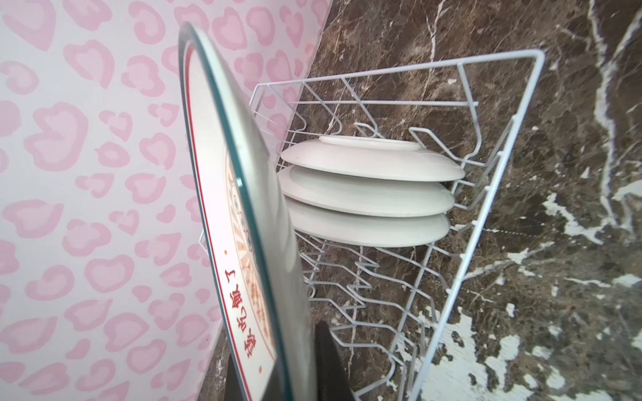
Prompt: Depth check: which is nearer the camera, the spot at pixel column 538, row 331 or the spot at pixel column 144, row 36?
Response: spot at pixel column 538, row 331

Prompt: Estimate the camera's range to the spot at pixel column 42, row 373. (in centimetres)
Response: 39.8

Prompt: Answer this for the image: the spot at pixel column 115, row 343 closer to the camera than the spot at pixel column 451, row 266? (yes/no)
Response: no

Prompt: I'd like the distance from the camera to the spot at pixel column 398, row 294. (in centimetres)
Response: 32.4

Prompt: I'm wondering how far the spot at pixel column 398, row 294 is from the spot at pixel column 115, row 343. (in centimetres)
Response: 54.2

